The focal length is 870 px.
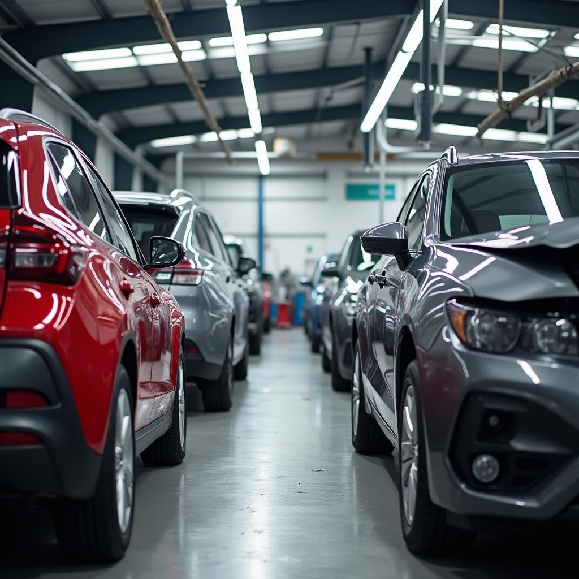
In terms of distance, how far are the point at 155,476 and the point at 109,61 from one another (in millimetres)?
13050

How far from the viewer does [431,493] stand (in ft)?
9.37

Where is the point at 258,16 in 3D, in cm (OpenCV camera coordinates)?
(-49, -434, 1377)

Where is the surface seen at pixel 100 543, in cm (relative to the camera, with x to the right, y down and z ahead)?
(-65, 88, 298)

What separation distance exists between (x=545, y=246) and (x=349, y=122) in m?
24.7

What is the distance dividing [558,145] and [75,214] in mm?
16201

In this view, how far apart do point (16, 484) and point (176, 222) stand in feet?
13.6

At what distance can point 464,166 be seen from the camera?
4055 millimetres

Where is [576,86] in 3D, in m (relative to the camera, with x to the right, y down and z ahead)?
(5.73, -4.05, 17.27)

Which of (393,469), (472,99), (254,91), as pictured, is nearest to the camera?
(393,469)

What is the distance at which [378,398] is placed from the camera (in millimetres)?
4316

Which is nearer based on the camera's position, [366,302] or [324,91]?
[366,302]

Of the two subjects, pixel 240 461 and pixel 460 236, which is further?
pixel 240 461

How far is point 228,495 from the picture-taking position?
435 cm

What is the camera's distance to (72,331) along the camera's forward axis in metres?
2.62

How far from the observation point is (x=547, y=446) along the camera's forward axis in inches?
100

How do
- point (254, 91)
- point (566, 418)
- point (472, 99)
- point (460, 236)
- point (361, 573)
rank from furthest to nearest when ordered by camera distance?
point (472, 99)
point (254, 91)
point (460, 236)
point (361, 573)
point (566, 418)

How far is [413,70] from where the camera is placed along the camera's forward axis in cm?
1814

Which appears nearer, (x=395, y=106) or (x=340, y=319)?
(x=340, y=319)

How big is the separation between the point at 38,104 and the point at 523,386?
1500 cm

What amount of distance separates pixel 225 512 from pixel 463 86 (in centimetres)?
1629

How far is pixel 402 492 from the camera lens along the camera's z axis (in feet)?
11.2

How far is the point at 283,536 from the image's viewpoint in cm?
358
